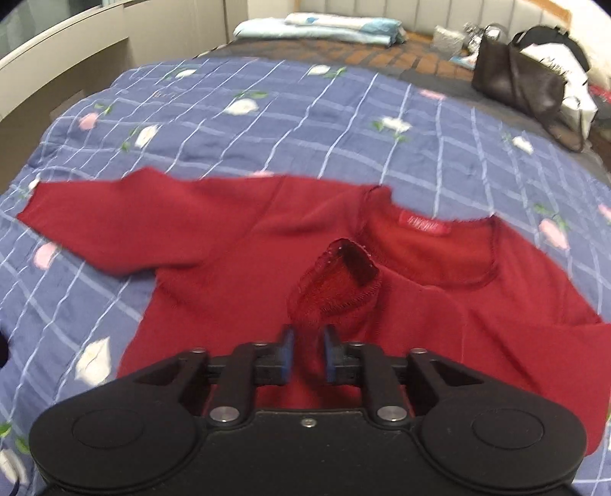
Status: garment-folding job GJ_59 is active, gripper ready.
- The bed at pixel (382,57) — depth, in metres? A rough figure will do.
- Close to 0.73 meters.
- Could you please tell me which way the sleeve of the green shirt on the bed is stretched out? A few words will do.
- The shirt is red; left.
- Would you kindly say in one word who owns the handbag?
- Unknown
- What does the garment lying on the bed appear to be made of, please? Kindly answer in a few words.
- Soft knitted fabric
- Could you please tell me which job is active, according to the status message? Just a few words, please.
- GJ_59
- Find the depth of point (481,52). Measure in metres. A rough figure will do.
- Roughly 0.55 meters.
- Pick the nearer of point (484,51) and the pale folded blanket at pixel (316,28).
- It looks like point (484,51) is nearer.
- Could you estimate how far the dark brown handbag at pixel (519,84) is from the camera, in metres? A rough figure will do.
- 0.52 meters, roughly.
